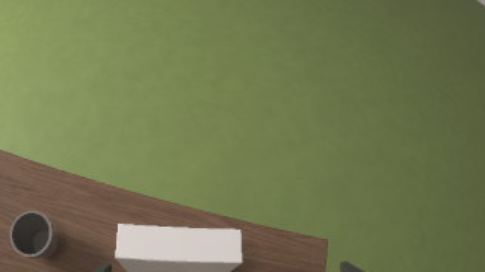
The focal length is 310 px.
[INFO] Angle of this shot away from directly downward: 35 deg
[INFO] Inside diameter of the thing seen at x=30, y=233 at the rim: 47 mm
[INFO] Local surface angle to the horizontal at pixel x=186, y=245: 0 deg
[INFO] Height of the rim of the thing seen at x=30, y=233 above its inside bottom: 43 mm
